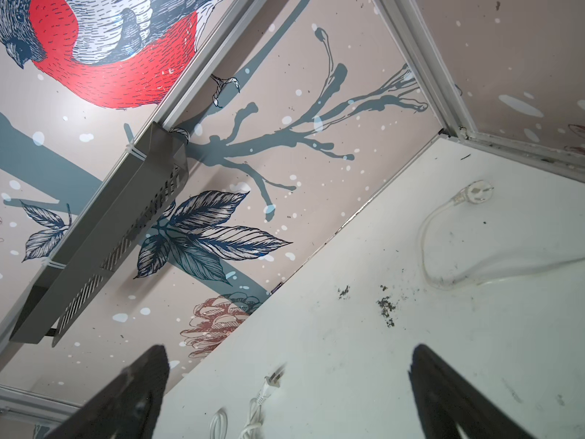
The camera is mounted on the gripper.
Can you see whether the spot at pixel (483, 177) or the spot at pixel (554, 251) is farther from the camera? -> spot at pixel (483, 177)
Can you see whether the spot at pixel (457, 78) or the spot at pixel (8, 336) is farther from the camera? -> spot at pixel (8, 336)
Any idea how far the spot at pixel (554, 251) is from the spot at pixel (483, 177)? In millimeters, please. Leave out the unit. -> 148
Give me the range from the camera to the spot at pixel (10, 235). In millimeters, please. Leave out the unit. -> 487
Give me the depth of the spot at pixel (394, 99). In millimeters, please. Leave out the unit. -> 503
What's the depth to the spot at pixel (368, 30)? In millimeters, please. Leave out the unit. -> 439
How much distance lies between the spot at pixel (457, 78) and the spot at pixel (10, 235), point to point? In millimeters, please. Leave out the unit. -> 911
